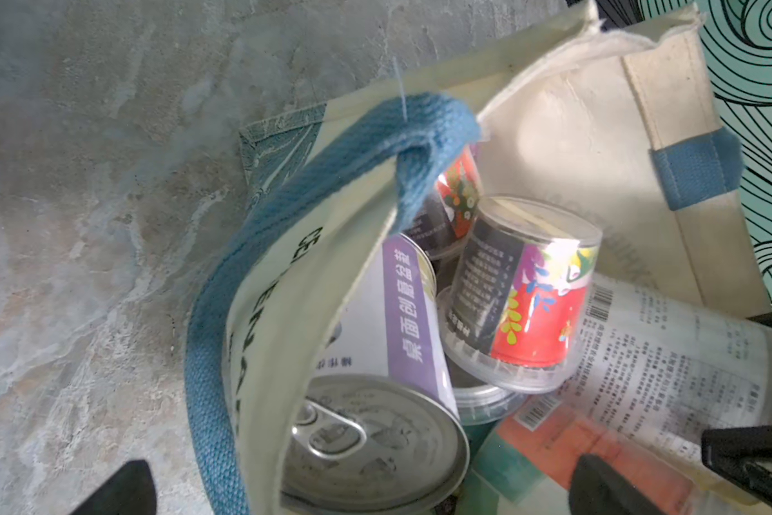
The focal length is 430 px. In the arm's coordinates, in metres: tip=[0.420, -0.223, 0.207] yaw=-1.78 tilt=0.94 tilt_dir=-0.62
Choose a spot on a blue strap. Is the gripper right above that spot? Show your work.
Blue strap: pixel (698, 167)
Where the gripper would land: (203, 428)
Gap right in the image ~ 0.242 m
Gap up in the image ~ 0.136 m
Image right, in the arm's axes = (cos(yaw), sin(yaw)) = (cos(-1.78), sin(-1.78)) = (-0.208, -0.978)
Image up, in the arm's axes = (-sin(yaw), cos(yaw)) = (0.978, -0.208)
Move = gap right * image right + gap up * image up = 0.242 * (-0.208, -0.978) + 0.136 * (0.978, -0.208) = (0.083, -0.265) m
Target = tip + move = (0.420, -0.223) + (0.083, -0.265) = (0.503, -0.488) m
Length of the move = sqrt(0.083**2 + (-0.265)**2) = 0.278 m
Lined up (within 0.02 m)? 0.278 >= 0.02, so no
